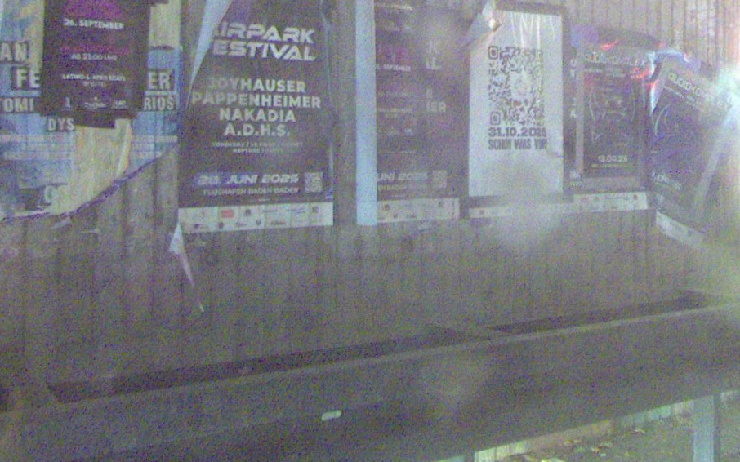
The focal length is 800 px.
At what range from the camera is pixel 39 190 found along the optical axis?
8.03ft

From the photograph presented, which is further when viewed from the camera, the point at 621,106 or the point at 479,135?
the point at 621,106

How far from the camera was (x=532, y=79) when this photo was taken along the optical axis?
3.52 metres

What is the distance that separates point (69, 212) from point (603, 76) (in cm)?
252

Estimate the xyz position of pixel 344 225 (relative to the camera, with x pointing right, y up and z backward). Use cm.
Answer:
(-10, 2, -305)

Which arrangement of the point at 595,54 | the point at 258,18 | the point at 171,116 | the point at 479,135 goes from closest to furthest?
the point at 171,116 → the point at 258,18 → the point at 479,135 → the point at 595,54

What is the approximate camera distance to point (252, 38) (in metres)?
2.77

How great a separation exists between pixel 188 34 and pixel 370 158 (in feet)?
2.72

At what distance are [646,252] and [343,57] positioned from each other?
195 cm

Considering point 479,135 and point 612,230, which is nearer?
point 479,135

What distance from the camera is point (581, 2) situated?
12.0 ft

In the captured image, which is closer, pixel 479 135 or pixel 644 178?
pixel 479 135

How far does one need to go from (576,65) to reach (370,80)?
3.79 ft

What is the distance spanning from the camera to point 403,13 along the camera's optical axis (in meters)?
3.14

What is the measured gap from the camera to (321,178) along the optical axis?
2.97 m

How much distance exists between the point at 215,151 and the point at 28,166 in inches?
23.6

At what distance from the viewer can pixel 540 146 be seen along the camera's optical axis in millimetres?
3550

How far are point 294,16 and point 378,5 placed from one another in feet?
1.28

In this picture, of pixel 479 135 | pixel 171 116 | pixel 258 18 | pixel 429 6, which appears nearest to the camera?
pixel 171 116

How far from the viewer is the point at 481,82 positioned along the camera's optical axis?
11.1 feet

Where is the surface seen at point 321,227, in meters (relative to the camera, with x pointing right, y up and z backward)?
(-0.18, 0.02, -2.98)

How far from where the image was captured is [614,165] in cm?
389

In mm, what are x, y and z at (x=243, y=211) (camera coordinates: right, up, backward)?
(-443, 69, -2820)
